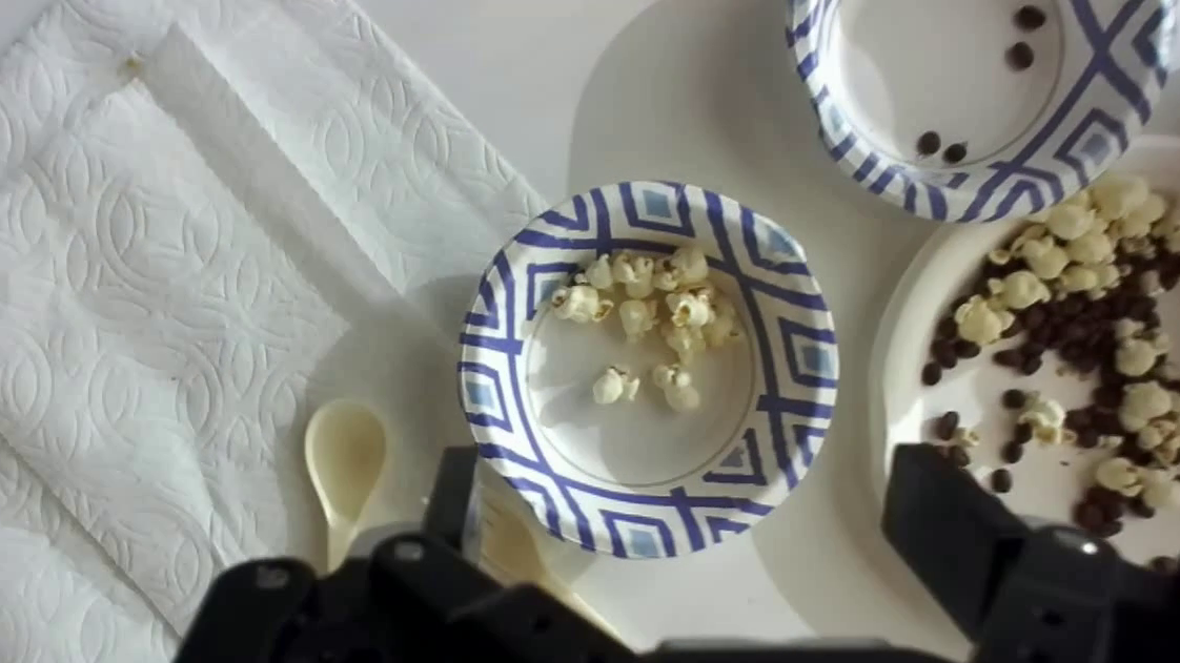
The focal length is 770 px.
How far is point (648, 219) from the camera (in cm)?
31.1
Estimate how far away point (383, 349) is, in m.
0.338
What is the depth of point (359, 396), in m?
0.339
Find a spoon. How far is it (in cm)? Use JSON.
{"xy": [348, 437], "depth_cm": 34.0}
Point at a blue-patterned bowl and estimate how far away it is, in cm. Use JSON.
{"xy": [647, 479], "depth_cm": 33.7}
